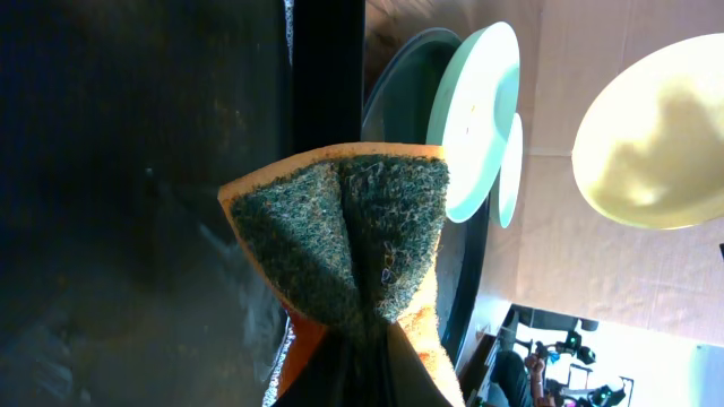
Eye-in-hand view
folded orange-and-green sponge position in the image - 356,227
